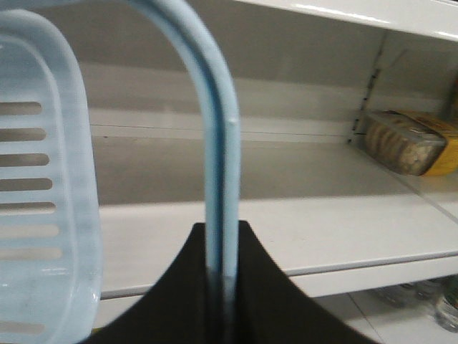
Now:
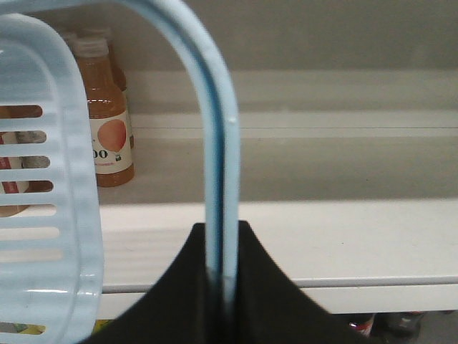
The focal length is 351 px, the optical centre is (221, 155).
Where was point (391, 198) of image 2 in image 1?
[259, 198]
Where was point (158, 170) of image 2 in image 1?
hidden
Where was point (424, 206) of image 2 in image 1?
[285, 205]
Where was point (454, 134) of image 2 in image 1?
[312, 140]
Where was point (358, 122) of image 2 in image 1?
hidden
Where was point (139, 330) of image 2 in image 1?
on the gripper
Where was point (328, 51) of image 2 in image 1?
hidden
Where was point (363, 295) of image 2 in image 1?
hidden
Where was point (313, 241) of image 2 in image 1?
hidden
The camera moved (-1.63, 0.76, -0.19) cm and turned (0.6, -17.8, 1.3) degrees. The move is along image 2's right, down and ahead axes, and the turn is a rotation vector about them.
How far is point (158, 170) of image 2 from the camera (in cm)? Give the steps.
Same point in image 1: hidden, so can't triangulate
Depth by eye ≈ 52.1 cm
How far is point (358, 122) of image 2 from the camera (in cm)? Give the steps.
Same point in image 1: hidden, so can't triangulate
Depth by eye ≈ 64.1 cm
